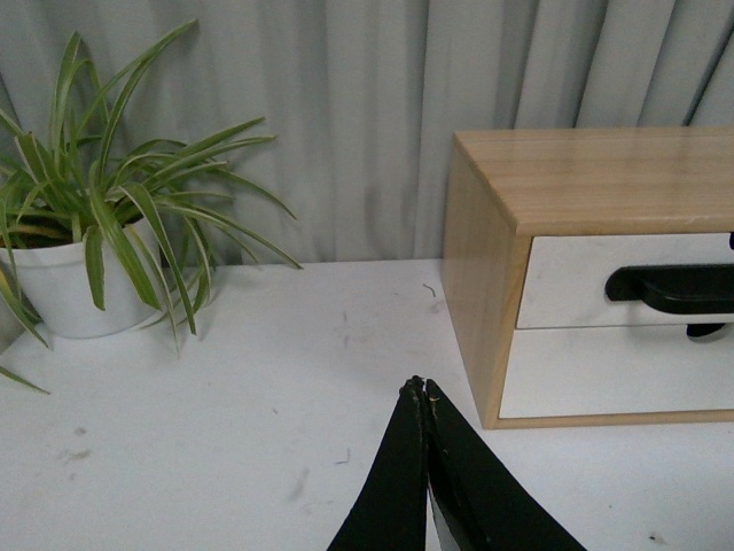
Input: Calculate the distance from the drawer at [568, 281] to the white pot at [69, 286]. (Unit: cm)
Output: ~48.9 cm
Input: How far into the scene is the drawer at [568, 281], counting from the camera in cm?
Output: ~33.2 cm
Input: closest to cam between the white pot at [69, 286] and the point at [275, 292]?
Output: The white pot at [69, 286]
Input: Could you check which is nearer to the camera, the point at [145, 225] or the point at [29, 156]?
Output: The point at [29, 156]
